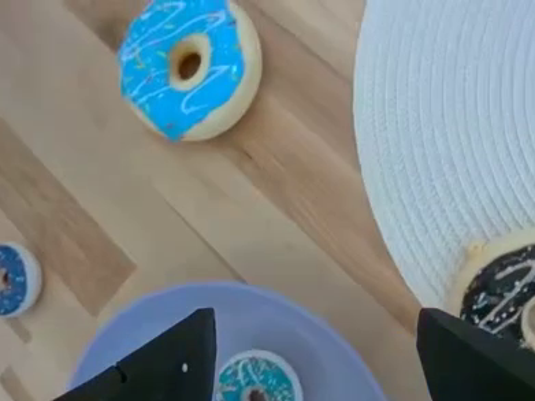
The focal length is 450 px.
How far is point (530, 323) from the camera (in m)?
0.192
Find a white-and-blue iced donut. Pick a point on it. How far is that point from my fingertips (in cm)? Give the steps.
Where the fingertips would meet: pixel (319, 329), depth: about 10.9 cm
White-and-blue iced donut: pixel (189, 52), depth: about 24.4 cm
Forward = object depth - fingertip depth = 24.4 - 10.9 = 13.5 cm
Right of the fingertips: about -5.8 cm
Down from the fingertips: about -12.8 cm
Distance = sqrt(forward^2 + right^2 + down^2) = sqrt(13.5^2 + (-5.8)^2 + (-12.8)^2) = 19.5 cm
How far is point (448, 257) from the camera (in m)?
0.225
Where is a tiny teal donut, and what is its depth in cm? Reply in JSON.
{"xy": [260, 397], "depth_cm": 23.4}
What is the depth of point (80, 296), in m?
0.288
